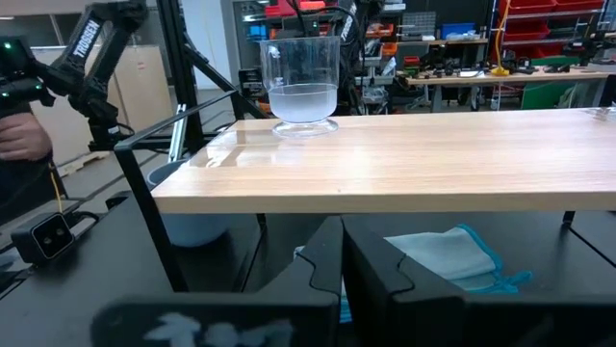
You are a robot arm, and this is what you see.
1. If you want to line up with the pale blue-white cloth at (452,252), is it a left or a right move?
right
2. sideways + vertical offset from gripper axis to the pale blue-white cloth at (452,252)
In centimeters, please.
right by 14.6 cm, then down by 14.0 cm
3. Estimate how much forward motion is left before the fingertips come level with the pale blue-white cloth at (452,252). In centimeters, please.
19.0 cm
